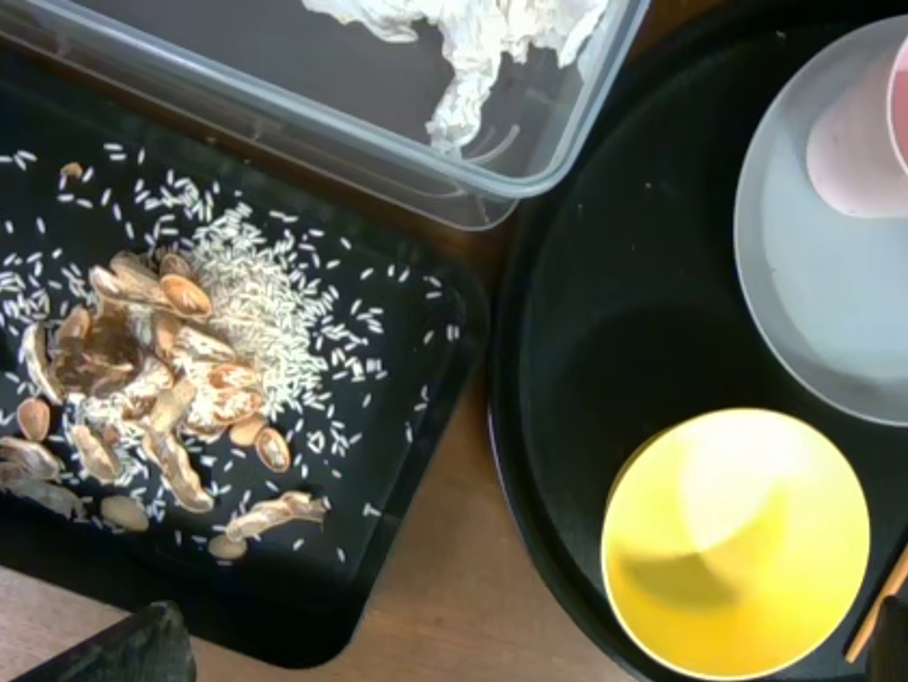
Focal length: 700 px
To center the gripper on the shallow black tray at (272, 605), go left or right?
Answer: left
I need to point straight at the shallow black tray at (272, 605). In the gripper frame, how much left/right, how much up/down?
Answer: 12.3 centimeters to the left; 16.0 centimeters down.
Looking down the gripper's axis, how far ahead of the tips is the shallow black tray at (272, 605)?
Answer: 17.6 centimeters.
